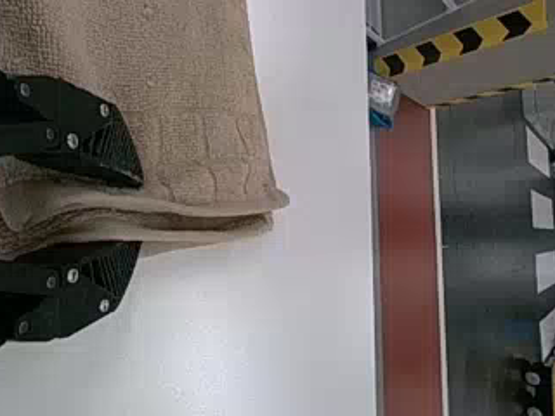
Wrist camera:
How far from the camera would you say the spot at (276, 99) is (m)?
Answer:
Its depth is about 0.299 meters.
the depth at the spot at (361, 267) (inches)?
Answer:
The spot at (361, 267) sits about 14.8 inches away.
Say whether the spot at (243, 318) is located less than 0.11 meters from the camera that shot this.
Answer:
nope
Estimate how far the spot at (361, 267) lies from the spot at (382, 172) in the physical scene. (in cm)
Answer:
It's about 193.9 centimeters.
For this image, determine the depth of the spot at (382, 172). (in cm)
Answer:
Around 222.1 centimeters.
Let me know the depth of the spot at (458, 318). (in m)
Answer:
It's 3.010 meters away.
